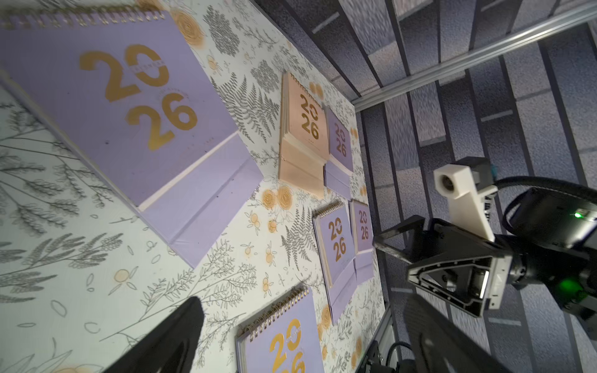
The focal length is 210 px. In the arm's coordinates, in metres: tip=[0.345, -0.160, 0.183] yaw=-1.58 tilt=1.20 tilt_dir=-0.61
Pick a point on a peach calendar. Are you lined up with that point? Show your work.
Peach calendar: pixel (305, 129)
Where the gripper would land if lowered vertically: (145, 294)
Error right in the picture: about 0.204 m
Error up in the picture: about 0.278 m
Picture right, in the arm's axes = (cos(yaw), sin(yaw)) = (cos(-1.58), sin(-1.58)) = (-0.009, -1.000)
Picture up, in the arm's axes = (-sin(yaw), cos(yaw)) = (1.000, -0.009)
Move = error right * picture right + error up * picture up = 0.204 * (-0.009, -1.000) + 0.278 * (1.000, -0.009) = (0.276, -0.207) m
Goal = tip + move = (0.345, -0.160) + (0.276, -0.207) = (0.621, -0.367) m
Length of the move = sqrt(0.276^2 + (-0.207)^2) = 0.345 m
Lined up (within 0.02 m)? 0.345 >= 0.02, so no
